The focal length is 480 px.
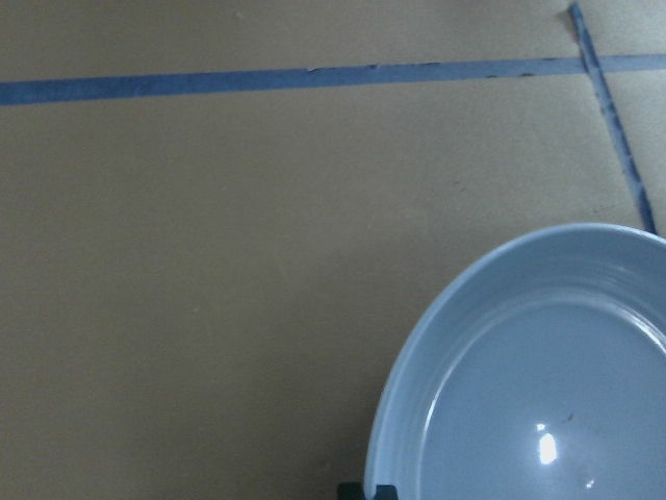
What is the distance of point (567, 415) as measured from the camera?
0.651ft

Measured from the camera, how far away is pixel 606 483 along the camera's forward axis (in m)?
0.196

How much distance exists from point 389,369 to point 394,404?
21 mm

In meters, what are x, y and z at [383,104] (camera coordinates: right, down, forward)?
(0.023, -0.069, 0.225)

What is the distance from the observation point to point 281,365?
0.184 meters

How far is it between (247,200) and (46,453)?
0.367 ft

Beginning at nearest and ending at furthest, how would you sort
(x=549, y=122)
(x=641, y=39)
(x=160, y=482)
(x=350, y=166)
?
(x=160, y=482) → (x=350, y=166) → (x=549, y=122) → (x=641, y=39)

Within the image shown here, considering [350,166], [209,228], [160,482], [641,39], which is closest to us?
[160,482]

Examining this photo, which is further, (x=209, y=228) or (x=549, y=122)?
(x=549, y=122)

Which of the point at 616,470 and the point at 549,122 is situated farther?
the point at 549,122

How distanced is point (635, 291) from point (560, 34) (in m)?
0.152

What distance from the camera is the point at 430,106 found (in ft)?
0.761

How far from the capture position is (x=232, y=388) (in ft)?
0.582

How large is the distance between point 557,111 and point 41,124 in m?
0.239

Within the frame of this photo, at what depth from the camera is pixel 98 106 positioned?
189 millimetres

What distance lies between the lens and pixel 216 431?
0.172 meters

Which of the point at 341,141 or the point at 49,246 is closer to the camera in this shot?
the point at 49,246

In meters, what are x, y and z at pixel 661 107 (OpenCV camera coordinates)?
(0.188, -0.083, 0.276)

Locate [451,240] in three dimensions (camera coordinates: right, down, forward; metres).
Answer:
(0.053, -0.006, 0.217)

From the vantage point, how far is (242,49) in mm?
213

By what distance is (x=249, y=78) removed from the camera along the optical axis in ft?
0.689

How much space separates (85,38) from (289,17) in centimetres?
8.8

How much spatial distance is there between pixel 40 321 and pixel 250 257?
0.076 metres
